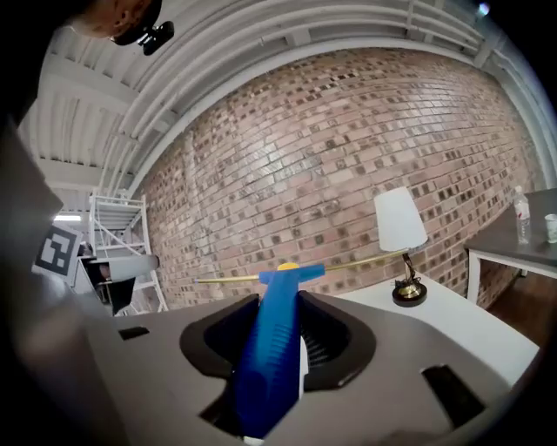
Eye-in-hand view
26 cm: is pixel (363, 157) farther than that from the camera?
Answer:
Yes.
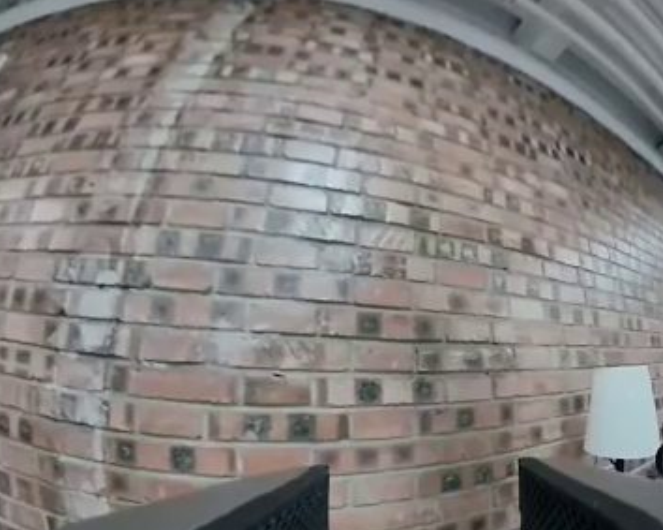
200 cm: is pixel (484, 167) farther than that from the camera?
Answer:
No.
